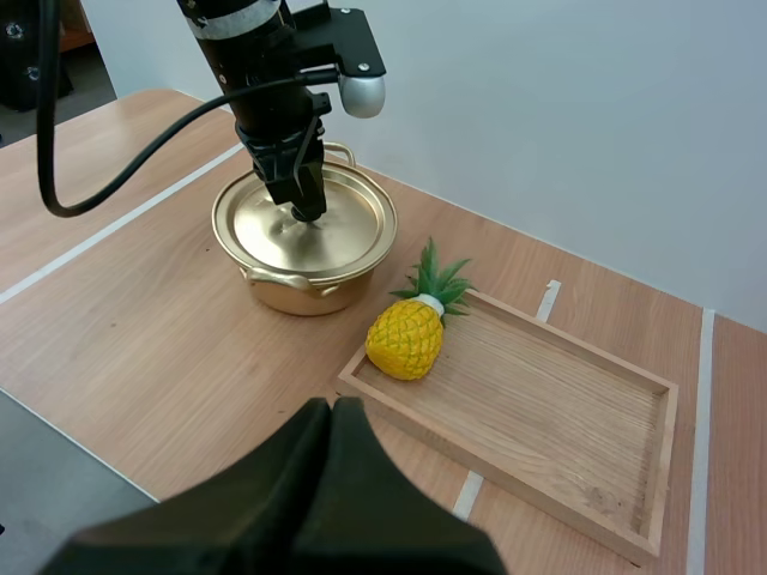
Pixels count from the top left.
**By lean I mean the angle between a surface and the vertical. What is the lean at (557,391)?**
90°

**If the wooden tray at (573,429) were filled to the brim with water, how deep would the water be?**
1.5 centimeters

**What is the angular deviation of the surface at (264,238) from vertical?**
81°

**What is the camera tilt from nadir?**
43°

